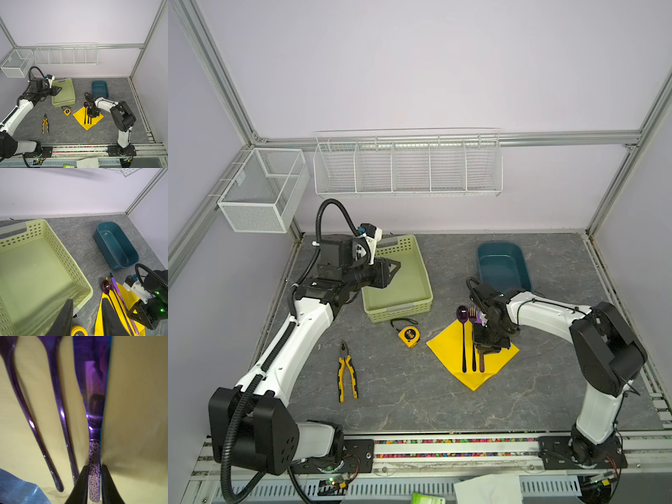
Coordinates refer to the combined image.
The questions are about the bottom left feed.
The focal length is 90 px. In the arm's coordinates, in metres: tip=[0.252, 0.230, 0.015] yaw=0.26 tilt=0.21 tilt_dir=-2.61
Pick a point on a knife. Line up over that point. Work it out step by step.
Knife: pixel (93, 379)
Spot straight below the gripper: (93, 470)
Gap right in the image ≈ 0.000 m
Gap up in the image ≈ 0.081 m
Image right, in the arm's axes = (cos(yaw), sin(yaw)) = (cos(0.26), sin(0.26)) = (0.966, 0.257)
Image up, in the arm's axes = (-sin(yaw), cos(yaw)) = (-0.257, 0.966)
Move = gap right * image right + gap up * image up = 0.000 * (0.966, 0.257) + 0.081 * (-0.257, 0.966) = (-0.021, 0.078) m
Target = tip + move = (0.252, 0.230) + (-0.021, 0.078) = (0.231, 0.308) m
Length of the move = sqrt((-0.021)^2 + 0.078^2) = 0.081 m
Lined up to begin with (within 0.02 m)? 0.081 >= 0.02, so no
